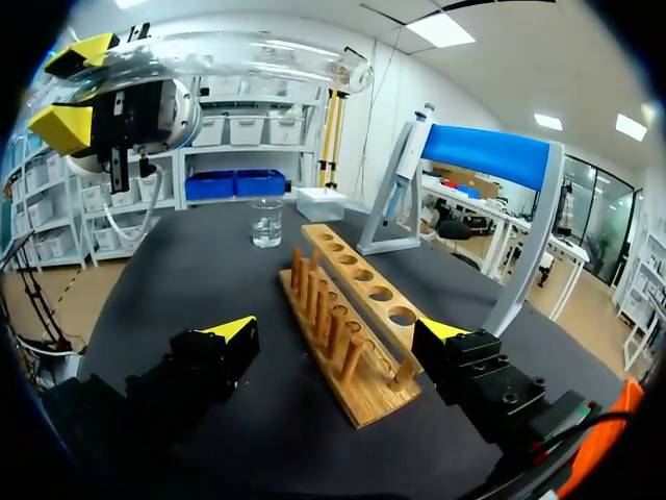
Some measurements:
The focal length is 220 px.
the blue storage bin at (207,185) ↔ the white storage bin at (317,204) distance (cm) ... 135
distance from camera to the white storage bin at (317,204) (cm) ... 56
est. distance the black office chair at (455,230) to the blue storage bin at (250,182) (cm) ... 159
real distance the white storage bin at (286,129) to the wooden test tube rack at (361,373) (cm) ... 177
